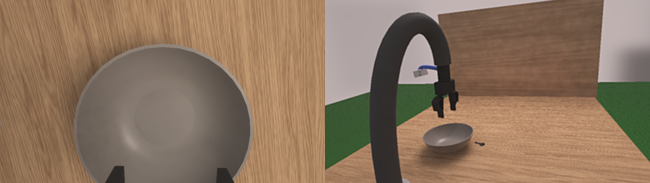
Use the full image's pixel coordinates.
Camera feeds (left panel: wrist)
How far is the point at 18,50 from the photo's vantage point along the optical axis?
0.260 metres

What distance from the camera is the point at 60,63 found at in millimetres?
262

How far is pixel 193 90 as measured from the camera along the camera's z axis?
0.257m

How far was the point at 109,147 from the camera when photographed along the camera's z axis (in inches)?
10.20

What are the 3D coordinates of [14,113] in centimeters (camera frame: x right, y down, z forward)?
(-18.5, 2.7, 27.7)

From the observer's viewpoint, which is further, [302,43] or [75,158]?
[75,158]

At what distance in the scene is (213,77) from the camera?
22.9cm

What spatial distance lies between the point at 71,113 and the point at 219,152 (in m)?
0.187

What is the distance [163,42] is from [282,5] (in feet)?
0.467

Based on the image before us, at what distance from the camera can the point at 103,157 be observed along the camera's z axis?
25.1 cm

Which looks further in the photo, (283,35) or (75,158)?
(75,158)

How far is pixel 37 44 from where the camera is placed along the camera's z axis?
0.845 ft

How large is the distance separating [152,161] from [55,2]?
0.721 feet

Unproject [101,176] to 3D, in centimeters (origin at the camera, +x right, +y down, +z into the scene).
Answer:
(-6.7, 9.2, 24.0)

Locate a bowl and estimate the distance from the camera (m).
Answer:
(163, 121), 0.270 m

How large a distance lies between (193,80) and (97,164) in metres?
0.143

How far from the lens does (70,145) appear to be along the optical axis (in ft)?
0.935
